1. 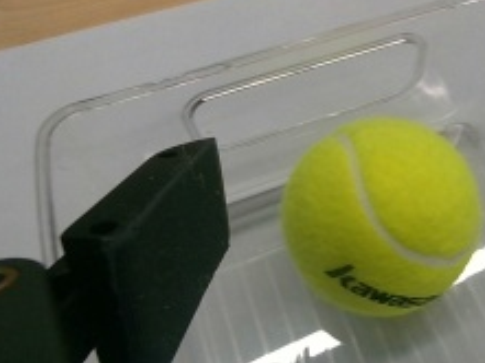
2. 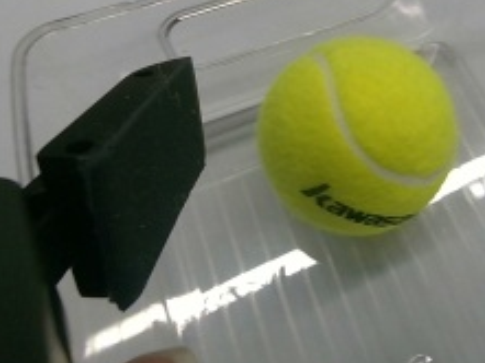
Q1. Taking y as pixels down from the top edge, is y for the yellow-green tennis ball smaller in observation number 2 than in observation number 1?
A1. Yes.

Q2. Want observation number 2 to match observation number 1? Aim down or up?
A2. Up.

